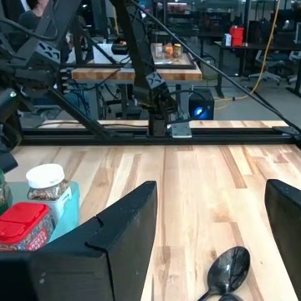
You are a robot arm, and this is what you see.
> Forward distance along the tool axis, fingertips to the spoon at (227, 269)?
Roughly 17.5 cm.
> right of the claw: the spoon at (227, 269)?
yes
